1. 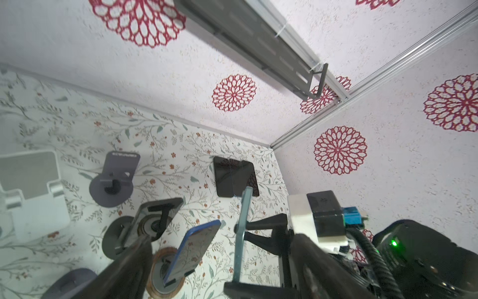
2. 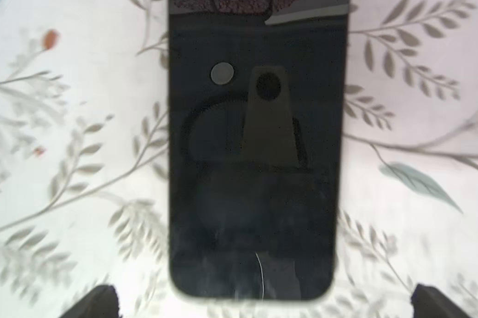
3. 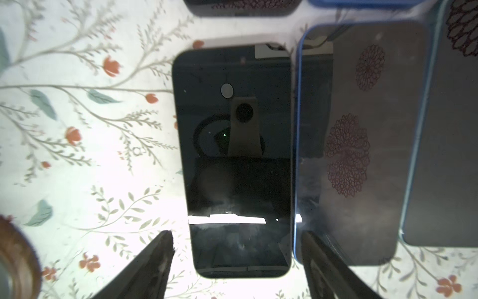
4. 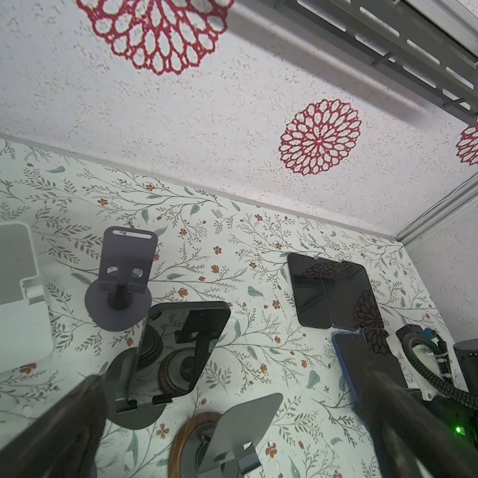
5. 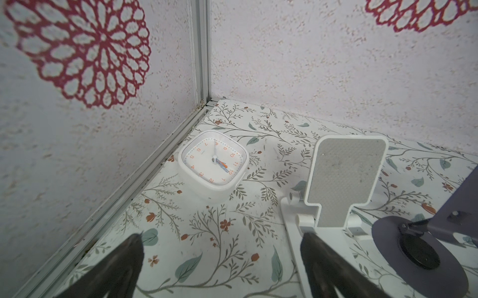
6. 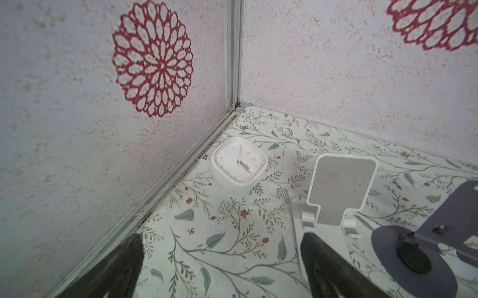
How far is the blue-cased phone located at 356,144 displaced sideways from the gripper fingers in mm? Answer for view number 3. 76 right
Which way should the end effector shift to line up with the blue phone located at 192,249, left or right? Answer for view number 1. left
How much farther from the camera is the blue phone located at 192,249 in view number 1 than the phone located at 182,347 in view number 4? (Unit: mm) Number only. 50
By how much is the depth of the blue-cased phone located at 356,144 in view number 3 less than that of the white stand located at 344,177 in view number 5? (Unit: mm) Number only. 44
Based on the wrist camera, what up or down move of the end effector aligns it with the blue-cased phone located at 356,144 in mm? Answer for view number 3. 41 up
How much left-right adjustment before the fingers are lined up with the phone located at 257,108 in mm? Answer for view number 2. 4 left
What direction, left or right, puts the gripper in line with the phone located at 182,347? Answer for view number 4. left
